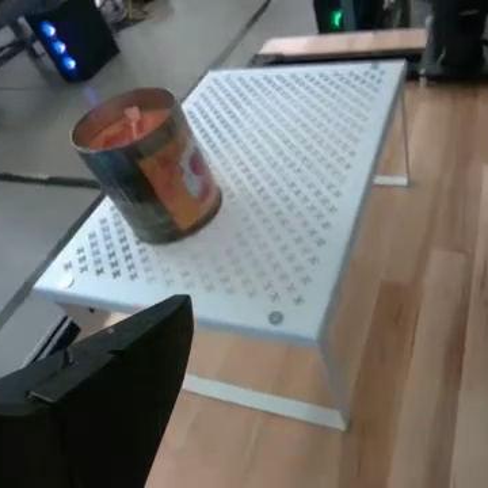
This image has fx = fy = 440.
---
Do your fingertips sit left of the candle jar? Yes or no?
No

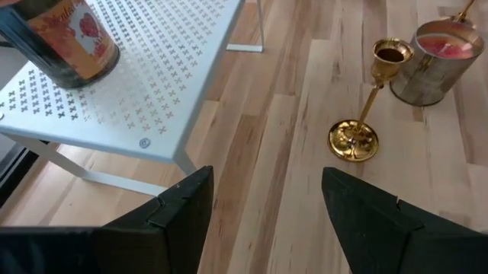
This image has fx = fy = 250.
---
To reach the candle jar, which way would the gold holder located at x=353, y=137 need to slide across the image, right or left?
Right

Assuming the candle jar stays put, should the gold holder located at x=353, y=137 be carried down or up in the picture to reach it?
Up

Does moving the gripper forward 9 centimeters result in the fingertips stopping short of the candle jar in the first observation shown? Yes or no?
Yes

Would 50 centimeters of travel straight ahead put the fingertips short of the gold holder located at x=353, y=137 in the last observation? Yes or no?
No

